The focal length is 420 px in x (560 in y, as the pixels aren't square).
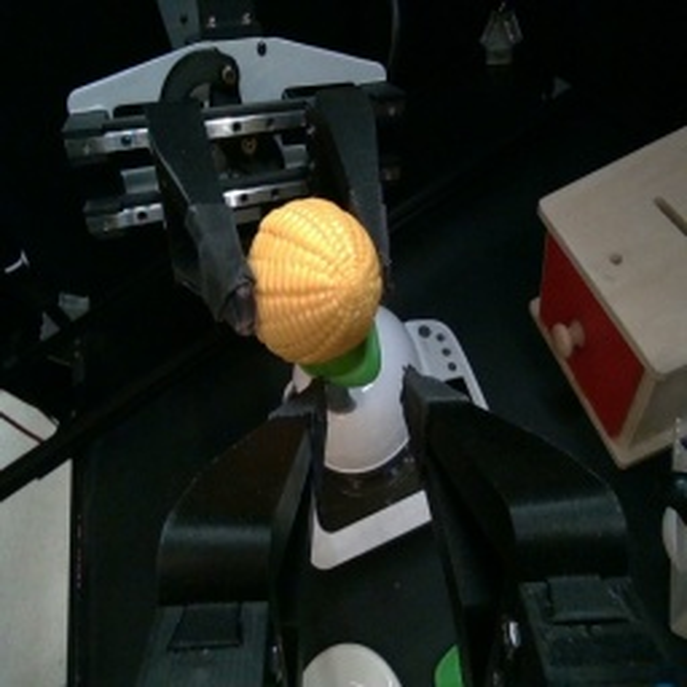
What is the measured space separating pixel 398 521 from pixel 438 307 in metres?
0.198

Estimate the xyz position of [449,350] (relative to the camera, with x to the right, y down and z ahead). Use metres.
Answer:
(0.103, 0.004, 0.405)

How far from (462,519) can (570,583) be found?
0.042 metres

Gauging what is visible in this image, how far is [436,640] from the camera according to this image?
31.8 cm

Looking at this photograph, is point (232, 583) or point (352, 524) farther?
point (352, 524)

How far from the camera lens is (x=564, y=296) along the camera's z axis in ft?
1.162

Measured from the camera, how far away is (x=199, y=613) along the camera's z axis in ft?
0.231

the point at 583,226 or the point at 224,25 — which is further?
the point at 583,226

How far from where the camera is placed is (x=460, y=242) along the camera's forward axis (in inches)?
19.92

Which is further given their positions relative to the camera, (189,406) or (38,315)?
(38,315)

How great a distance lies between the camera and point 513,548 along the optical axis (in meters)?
0.073

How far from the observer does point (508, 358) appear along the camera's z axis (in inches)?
16.27

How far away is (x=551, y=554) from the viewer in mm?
71

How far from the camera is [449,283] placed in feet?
1.580

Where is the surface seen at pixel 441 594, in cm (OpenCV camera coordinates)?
(7.8, 14.8, 33.2)

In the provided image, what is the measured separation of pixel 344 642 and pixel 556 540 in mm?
308

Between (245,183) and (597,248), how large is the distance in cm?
27.3
